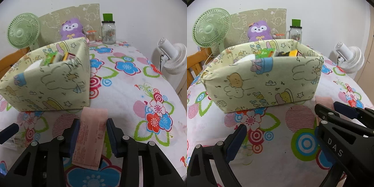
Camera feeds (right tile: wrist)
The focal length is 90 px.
which is nearer, the pale green cartoon-print fabric box at pixel (x=263, y=80) or the spot at pixel (x=305, y=50)
Reply in plain English. Answer: It looks like the pale green cartoon-print fabric box at pixel (x=263, y=80) is nearer.
The spot at pixel (x=231, y=90) or the purple plush toy at pixel (x=259, y=30): which one is farther away from the camera? Reply in plain English. Answer: The farther one is the purple plush toy at pixel (x=259, y=30).
Tell me by how much the spot at pixel (x=267, y=99) is farther from the camera than the spot at pixel (x=229, y=95). No need to be exact. Reply in plain English. Answer: Roughly 3 centimetres.
I need to know if the spot at pixel (x=253, y=55) is closer than 8 centimetres to the camera. Reply YES or NO. Answer: NO
Is the spot at pixel (x=253, y=66) less than 20 centimetres from the camera? Reply YES or NO. Answer: YES
Estimate, in the real 3D scene, the distance from the spot at pixel (x=229, y=95) to the pale green cartoon-print fabric box at pixel (x=263, y=80). No need to be exact. Reply in plain English. Answer: That's roughly 6 centimetres.
Not the pixel distance, the real one: how far is the spot at pixel (x=231, y=90) from the purple plush toy at pixel (x=259, y=30)? No need to be exact. Reply in plain English. Answer: Around 46 centimetres, point to point.
From where this photo was taken, how far away is the spot at pixel (x=310, y=83)? No need to be exact. Reply in plain English. Answer: Roughly 15 centimetres from the viewpoint.
